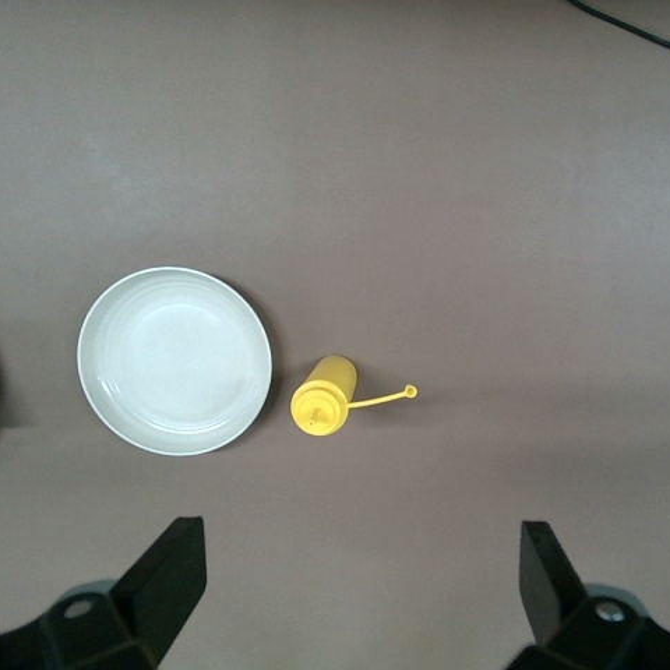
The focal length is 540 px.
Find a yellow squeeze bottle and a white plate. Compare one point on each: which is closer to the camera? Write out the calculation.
Yellow squeeze bottle: at (323, 404), depth ≈ 43.6 cm
White plate: at (173, 356), depth ≈ 57.4 cm
Depths: 43.6 < 57.4
Answer: yellow squeeze bottle
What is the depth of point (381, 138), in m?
0.557
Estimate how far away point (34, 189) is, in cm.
55.0
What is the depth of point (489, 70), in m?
0.551
